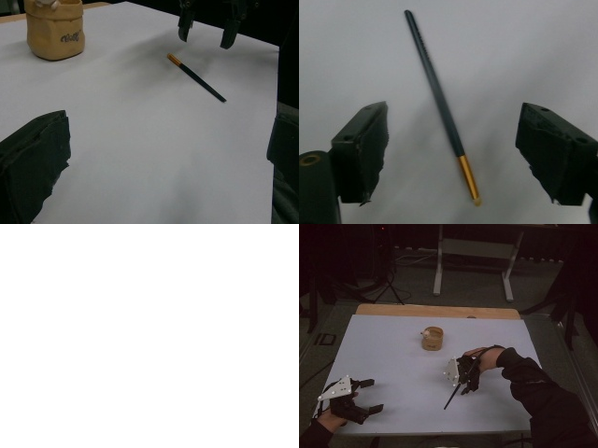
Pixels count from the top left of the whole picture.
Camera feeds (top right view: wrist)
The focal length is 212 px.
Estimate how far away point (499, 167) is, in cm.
16.2
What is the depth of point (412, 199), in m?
0.162
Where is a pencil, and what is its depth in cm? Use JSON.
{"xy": [440, 100], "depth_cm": 15.2}
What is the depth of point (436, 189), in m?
0.162
